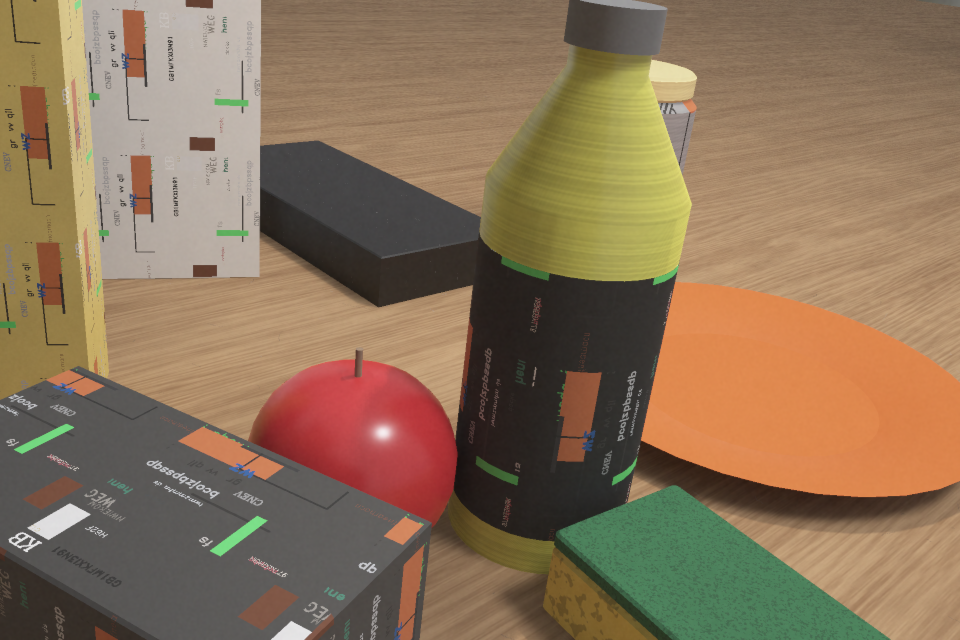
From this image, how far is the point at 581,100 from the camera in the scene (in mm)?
274

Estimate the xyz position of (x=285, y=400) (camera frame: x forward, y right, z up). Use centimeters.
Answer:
(29.9, -6.4, -2.7)

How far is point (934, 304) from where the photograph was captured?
62.1 cm

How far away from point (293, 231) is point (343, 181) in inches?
2.74

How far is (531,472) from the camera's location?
0.31m

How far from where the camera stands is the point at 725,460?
0.38 meters

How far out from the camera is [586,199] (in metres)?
0.27

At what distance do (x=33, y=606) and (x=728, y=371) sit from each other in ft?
1.21

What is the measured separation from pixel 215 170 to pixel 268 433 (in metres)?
0.25

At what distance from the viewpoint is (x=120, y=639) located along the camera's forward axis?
182 millimetres

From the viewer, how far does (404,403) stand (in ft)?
0.98

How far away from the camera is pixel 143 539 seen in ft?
0.66

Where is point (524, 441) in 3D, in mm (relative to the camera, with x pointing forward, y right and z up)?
(305, 15, -41)

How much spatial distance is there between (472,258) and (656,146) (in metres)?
0.28

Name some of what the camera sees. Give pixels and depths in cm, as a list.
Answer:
- box (364, 224): 55.0 cm
- bottle (569, 295): 28.1 cm

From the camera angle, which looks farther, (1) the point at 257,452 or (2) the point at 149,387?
(2) the point at 149,387

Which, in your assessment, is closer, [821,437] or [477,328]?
[477,328]
